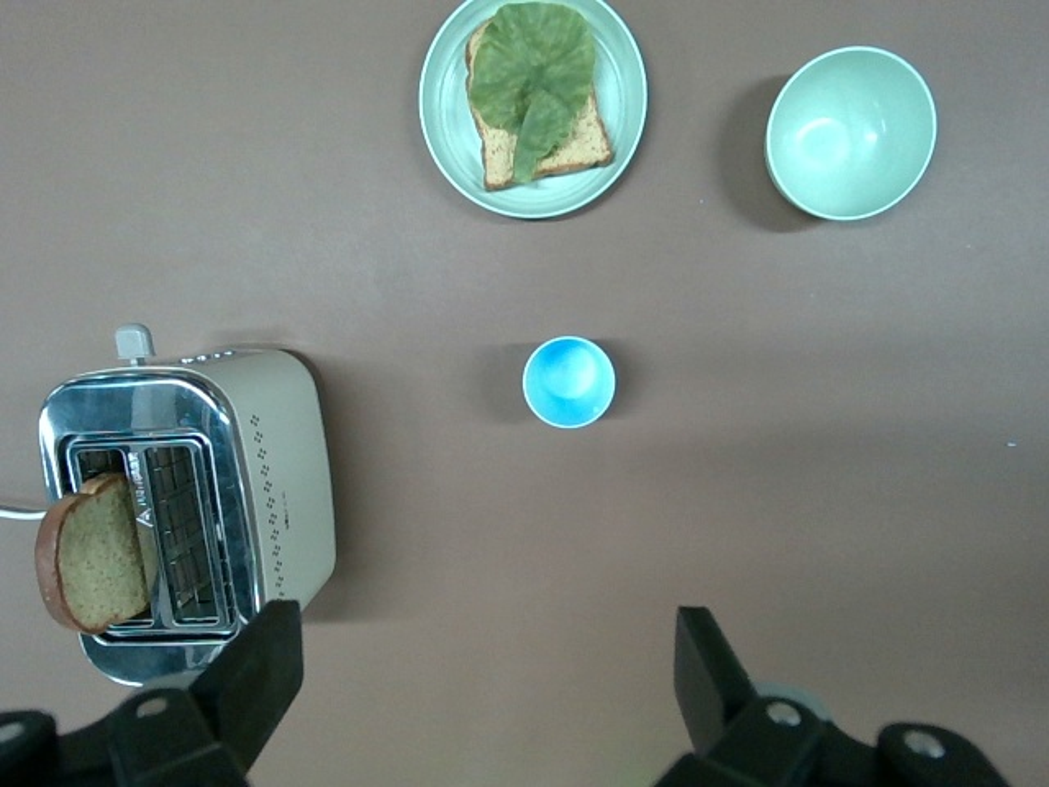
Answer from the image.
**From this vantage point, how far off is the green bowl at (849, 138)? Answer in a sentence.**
Looking through the camera, the green bowl at (849, 138) is about 55.3 cm away.

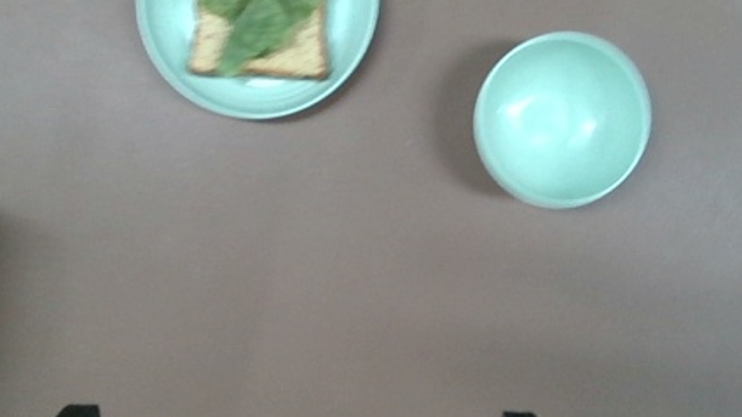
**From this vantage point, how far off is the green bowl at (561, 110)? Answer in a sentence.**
Looking through the camera, the green bowl at (561, 110) is about 57.1 cm away.

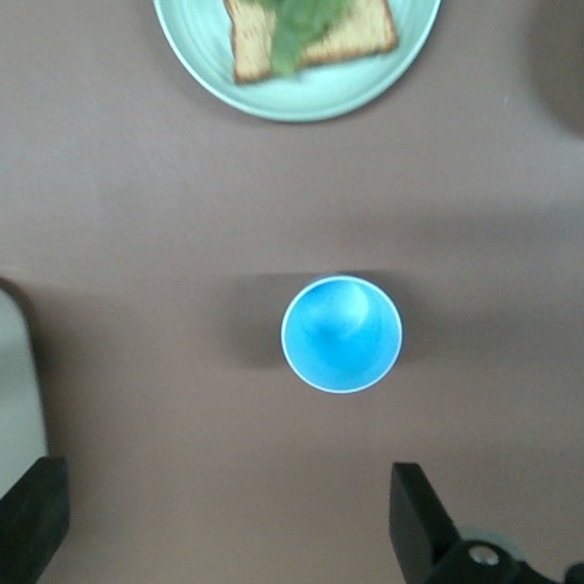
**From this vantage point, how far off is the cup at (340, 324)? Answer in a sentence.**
Looking through the camera, the cup at (340, 324) is about 43.2 cm away.

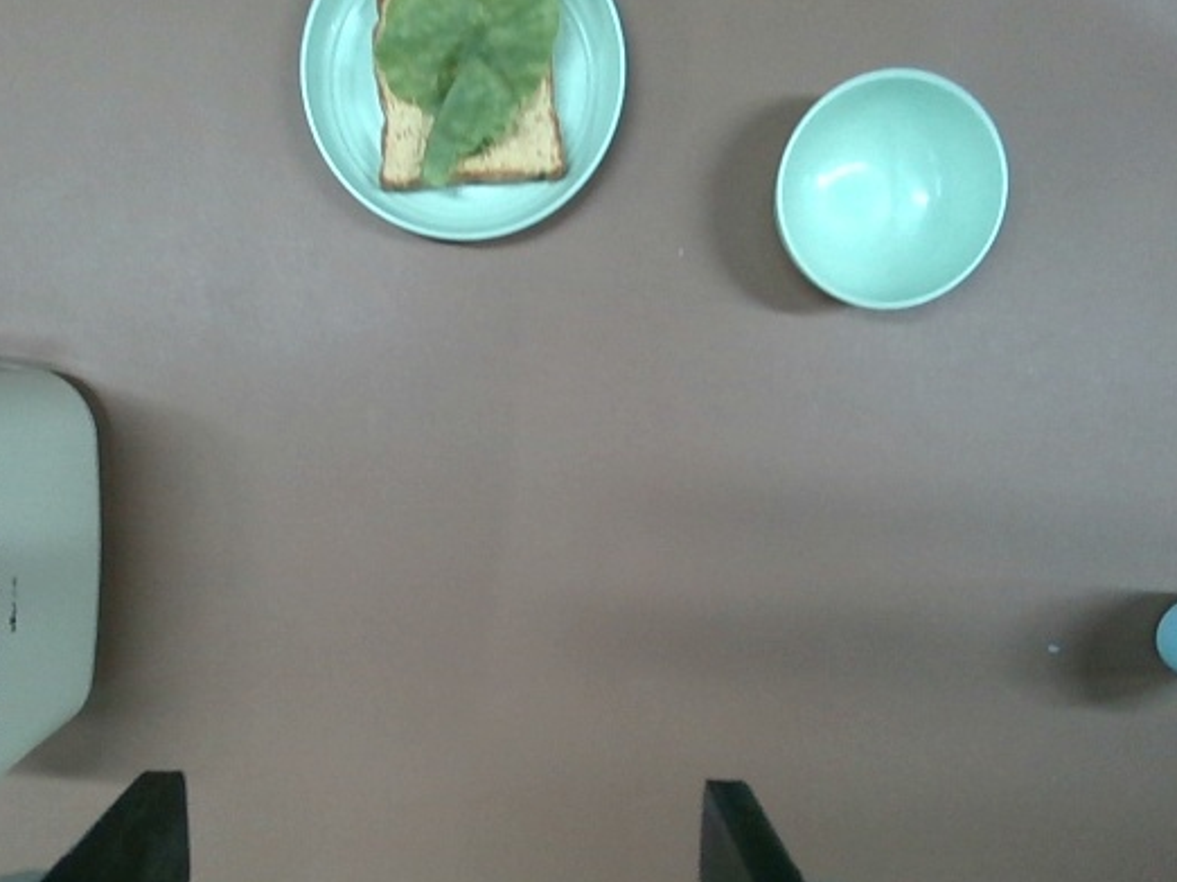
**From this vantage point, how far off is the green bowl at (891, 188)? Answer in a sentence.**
Looking through the camera, the green bowl at (891, 188) is about 54.8 cm away.

